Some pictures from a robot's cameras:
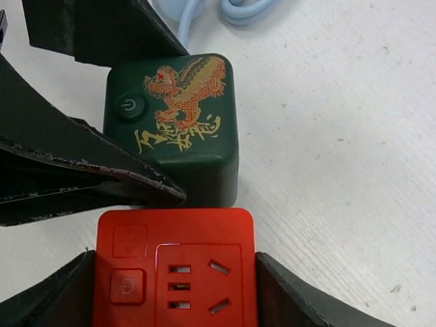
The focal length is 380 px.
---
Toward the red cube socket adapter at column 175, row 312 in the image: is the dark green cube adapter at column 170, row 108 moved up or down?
down
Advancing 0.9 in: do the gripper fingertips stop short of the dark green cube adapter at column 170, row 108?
yes
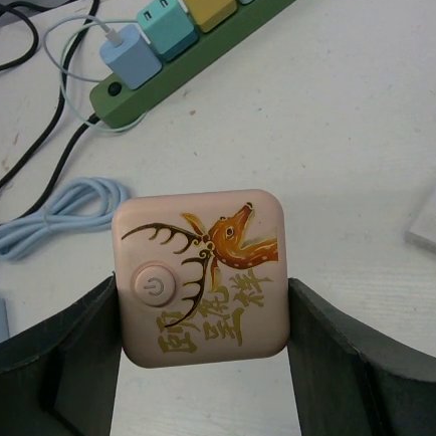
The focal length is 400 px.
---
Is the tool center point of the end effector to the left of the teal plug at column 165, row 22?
no
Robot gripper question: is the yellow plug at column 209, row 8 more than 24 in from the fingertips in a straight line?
no
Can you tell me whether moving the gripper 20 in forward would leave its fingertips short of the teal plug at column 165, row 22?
no
